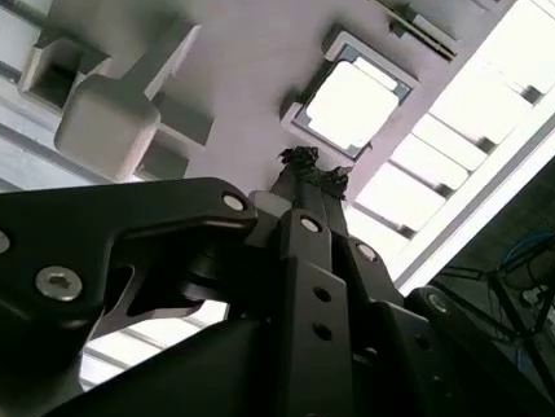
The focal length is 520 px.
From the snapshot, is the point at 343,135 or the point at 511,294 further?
the point at 511,294

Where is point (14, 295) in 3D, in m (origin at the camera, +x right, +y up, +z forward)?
(-0.035, -0.012, 0.068)

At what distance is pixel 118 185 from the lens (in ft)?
0.33

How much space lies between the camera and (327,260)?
0.11 m

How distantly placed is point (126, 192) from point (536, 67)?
0.956 feet

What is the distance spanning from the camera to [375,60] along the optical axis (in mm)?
290

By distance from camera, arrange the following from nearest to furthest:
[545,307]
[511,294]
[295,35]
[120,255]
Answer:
[120,255] < [295,35] < [545,307] < [511,294]

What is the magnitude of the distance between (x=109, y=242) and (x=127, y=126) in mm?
98

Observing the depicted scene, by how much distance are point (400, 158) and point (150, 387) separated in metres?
0.30

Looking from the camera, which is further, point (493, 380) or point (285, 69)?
point (285, 69)

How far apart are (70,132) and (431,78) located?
214mm

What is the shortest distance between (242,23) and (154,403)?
261 mm

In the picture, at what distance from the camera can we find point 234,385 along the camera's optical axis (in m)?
0.07

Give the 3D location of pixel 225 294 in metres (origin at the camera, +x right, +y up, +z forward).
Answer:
(-0.011, -0.019, 0.111)

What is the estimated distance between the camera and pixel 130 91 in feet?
0.60

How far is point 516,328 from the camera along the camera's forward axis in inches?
44.94

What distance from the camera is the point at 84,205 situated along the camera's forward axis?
91 mm

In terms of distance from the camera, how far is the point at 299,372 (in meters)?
0.07

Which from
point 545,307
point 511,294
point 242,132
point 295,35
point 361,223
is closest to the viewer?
point 295,35

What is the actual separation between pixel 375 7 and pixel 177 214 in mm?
229

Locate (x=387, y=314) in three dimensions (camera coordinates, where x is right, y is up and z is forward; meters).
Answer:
(0.021, -0.020, 0.099)

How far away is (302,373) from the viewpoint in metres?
0.07

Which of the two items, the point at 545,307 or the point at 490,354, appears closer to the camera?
the point at 490,354
